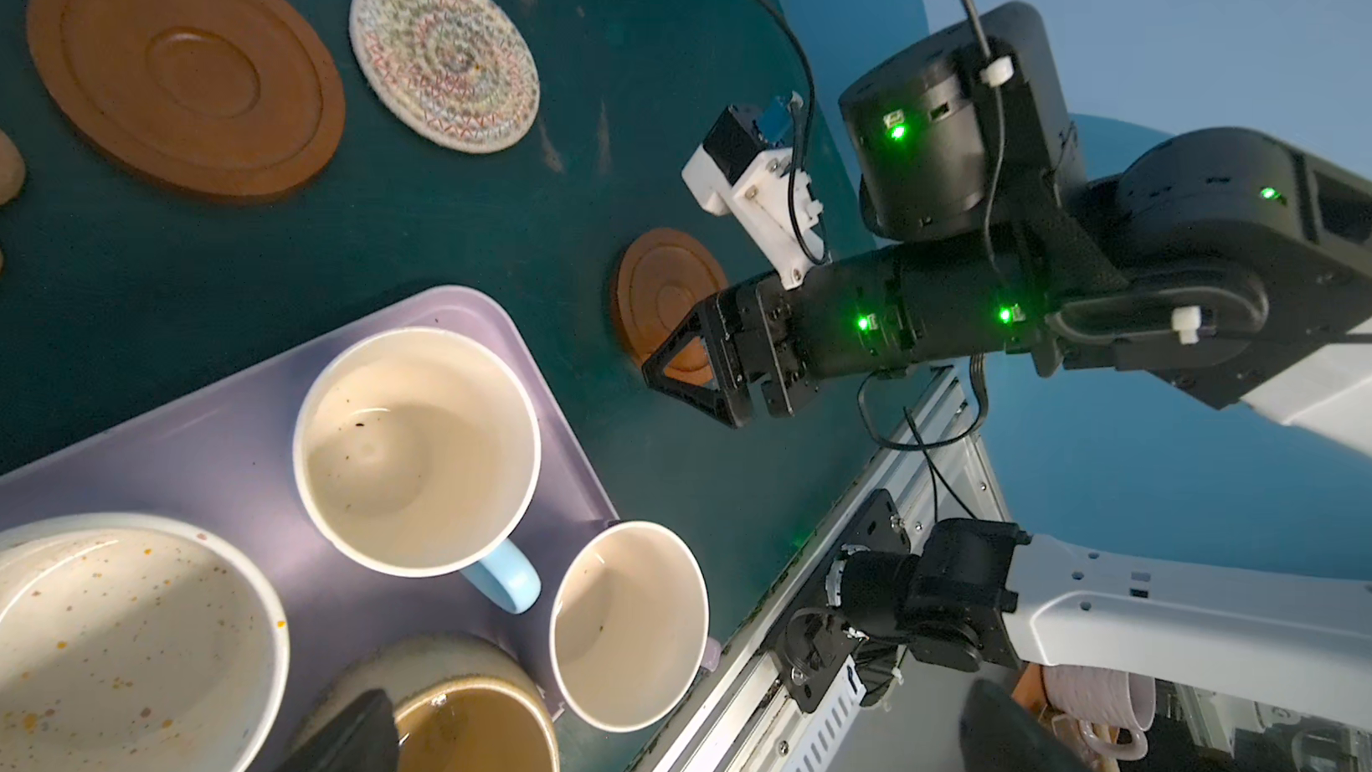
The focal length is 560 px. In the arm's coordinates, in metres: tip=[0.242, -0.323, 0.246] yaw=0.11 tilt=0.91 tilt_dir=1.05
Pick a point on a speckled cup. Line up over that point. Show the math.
Speckled cup: at (89, 644)
Going straight down, the gripper lands at: (382, 589)
Offset right in the image ≈ -0.099 m
Offset up in the image ≈ -0.011 m
Image right, in the arm's axes = (cos(yaw), sin(yaw)) = (cos(0.11), sin(0.11)) = (0.994, 0.110)
Image up, in the arm's axes = (-sin(yaw), cos(yaw)) = (-0.110, 0.994)
Move = offset right * image right + offset up * image up = -0.099 * (0.994, 0.110) + (-0.011) * (-0.110, 0.994) = (-0.097, -0.022) m
Target = tip + move = (0.242, -0.323) + (-0.097, -0.022) = (0.145, -0.345) m
Distance to move = sqrt((-0.097)^2 + (-0.022)^2) = 0.099 m
Lined up before moving (within 0.02 m)? 0.099 >= 0.02, so no
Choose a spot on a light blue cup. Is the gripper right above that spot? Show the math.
Light blue cup: at (418, 424)
Going straight down, the gripper lands at: (382, 589)
Offset right in the image ≈ 0.007 m
Offset up in the image ≈ 0.075 m
Image right, in the arm's axes = (cos(yaw), sin(yaw)) = (cos(0.11), sin(0.11)) = (0.994, 0.110)
Image up, in the arm's axes = (-sin(yaw), cos(yaw)) = (-0.110, 0.994)
Move = offset right * image right + offset up * image up = 0.007 * (0.994, 0.110) + 0.075 * (-0.110, 0.994) = (-0.001, 0.075) m
Target = tip + move = (0.242, -0.323) + (-0.001, 0.075) = (0.241, -0.248) m
Distance to move = sqrt((-0.001)^2 + 0.075^2) = 0.075 m
Lined up (within 0.02 m)? 0.075 >= 0.02, so no
